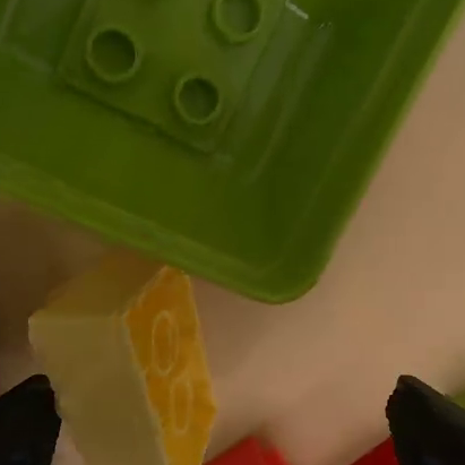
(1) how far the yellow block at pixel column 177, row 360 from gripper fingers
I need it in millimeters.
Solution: 16
